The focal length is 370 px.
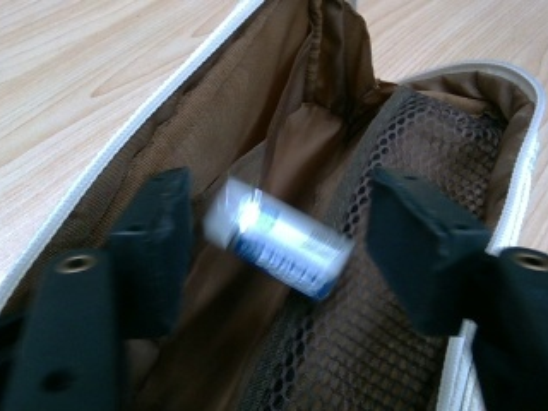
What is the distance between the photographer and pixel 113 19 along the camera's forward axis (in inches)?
9.45

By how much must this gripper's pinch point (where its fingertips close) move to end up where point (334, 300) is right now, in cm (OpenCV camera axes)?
(1.6, 2.5, 1.2)

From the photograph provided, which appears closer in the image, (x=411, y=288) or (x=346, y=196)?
(x=411, y=288)

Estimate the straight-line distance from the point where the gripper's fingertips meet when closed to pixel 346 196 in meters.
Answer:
0.042

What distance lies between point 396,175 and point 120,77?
0.618 ft

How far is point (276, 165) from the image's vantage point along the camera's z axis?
195 mm

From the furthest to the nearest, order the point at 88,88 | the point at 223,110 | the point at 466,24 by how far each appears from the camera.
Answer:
the point at 466,24 > the point at 88,88 > the point at 223,110

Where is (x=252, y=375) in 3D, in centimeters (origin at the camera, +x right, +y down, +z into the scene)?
(-0.6, 4.9, 10.7)

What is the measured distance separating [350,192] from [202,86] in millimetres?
72

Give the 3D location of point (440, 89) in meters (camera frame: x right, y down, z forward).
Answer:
(0.075, -0.052, 0.170)

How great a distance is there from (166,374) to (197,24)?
21.6 centimetres

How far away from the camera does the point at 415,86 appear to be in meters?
0.175

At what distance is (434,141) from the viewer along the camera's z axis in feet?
0.494

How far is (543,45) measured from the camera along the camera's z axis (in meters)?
0.278

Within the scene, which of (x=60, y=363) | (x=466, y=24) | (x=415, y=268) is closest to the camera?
(x=60, y=363)

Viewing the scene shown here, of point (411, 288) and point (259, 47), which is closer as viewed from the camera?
point (411, 288)

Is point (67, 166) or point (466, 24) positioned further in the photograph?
point (466, 24)

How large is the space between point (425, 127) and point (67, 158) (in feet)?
0.587

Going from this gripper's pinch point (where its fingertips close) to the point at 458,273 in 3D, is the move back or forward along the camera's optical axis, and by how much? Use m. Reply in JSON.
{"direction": "back", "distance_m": 0.036}

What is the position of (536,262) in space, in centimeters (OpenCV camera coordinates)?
(5.0, 1.1, 7.3)

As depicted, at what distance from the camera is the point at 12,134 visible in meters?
0.196

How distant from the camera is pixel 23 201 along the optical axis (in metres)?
0.182

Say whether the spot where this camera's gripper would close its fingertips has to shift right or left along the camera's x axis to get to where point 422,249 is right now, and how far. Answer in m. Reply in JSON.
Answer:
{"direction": "right", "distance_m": 0.027}

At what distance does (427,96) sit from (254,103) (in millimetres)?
80

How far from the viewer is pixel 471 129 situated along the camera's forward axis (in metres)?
0.148

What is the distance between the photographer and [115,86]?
21.9 centimetres

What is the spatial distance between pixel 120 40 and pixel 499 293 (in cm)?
24.9
